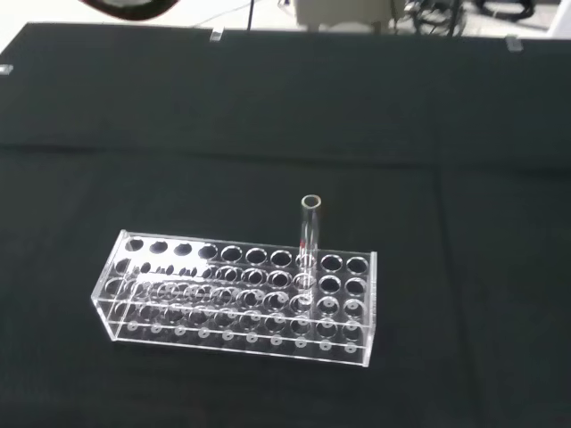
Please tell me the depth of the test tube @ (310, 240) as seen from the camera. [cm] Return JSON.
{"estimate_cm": 48.6}
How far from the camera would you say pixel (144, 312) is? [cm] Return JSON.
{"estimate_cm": 53.1}
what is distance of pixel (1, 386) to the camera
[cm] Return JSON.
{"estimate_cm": 50.7}
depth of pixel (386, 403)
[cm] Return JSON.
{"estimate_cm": 49.3}
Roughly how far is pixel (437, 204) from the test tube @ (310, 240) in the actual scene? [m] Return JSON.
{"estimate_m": 0.242}
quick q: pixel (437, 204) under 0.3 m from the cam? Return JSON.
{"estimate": false}
